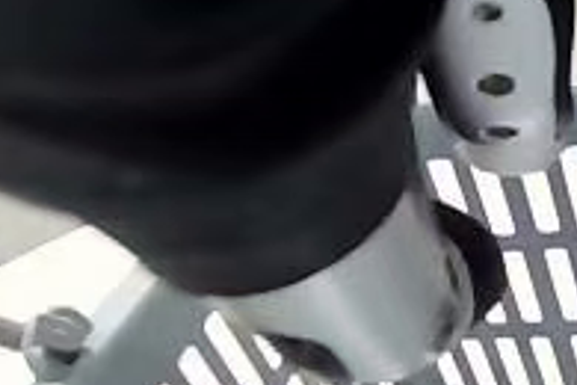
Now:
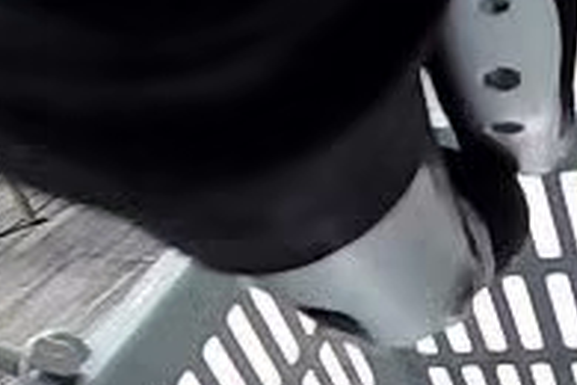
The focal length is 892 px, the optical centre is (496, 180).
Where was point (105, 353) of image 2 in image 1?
moved
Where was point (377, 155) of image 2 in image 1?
on the gripper
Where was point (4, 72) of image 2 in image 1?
on the gripper
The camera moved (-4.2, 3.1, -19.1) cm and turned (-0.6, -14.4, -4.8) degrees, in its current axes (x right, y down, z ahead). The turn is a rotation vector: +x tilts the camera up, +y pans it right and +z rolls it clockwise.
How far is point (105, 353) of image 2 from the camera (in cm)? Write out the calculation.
Same point in image 1: it moved, so can't triangulate
Estimated depth: about 22.0 cm
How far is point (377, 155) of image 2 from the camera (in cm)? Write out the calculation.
Same point in image 1: it moves with the camera, so can't triangulate
Estimated depth: about 7.7 cm
